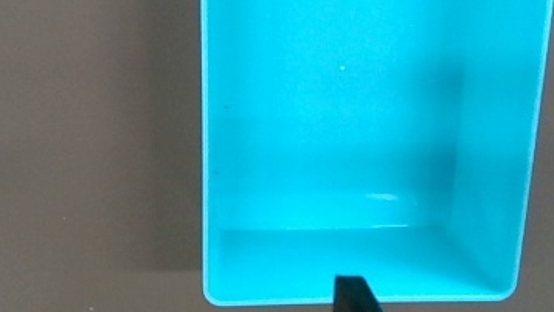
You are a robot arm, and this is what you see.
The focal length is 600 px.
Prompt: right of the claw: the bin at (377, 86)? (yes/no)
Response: Yes

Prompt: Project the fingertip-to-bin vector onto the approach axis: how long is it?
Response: 353 mm

